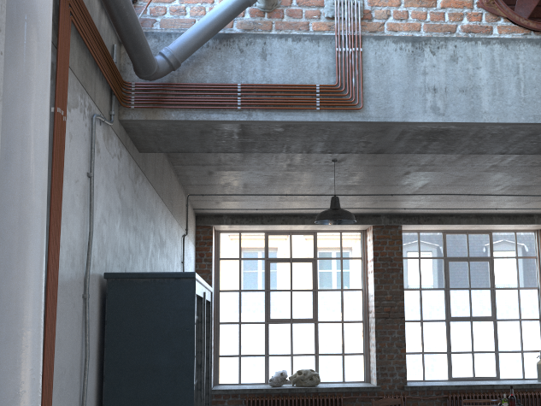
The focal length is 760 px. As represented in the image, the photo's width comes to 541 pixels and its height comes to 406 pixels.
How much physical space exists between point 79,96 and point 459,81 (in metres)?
2.84

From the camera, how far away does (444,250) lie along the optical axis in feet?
47.9

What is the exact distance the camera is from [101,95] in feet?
15.9

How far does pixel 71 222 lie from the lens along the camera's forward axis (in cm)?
405

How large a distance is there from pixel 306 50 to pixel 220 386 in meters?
9.38

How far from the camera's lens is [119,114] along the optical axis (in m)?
5.49

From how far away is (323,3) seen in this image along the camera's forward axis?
5.78 meters

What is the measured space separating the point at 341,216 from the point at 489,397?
6279 mm

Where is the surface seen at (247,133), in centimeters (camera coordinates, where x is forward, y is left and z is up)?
(590, 18, 54)

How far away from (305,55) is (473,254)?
32.7ft

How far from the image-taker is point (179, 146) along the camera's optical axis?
6329 mm

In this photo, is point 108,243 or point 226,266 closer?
point 108,243

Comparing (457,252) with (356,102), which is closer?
(356,102)

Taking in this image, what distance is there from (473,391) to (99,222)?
408 inches

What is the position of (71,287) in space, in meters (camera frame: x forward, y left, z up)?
(4.05, 1.05, -0.45)

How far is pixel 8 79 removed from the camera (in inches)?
97.3

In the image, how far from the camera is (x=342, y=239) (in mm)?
14581

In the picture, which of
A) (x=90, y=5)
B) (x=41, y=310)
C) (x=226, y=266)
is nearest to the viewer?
(x=41, y=310)

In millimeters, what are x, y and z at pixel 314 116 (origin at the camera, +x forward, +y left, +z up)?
(5529, -320, 632)

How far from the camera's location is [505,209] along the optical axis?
1332 centimetres

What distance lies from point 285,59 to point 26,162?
3414 millimetres

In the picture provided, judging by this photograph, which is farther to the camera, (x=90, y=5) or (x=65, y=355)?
(x=90, y=5)

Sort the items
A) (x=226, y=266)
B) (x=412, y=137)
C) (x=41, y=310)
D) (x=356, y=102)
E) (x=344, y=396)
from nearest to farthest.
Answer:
(x=41, y=310)
(x=356, y=102)
(x=412, y=137)
(x=344, y=396)
(x=226, y=266)
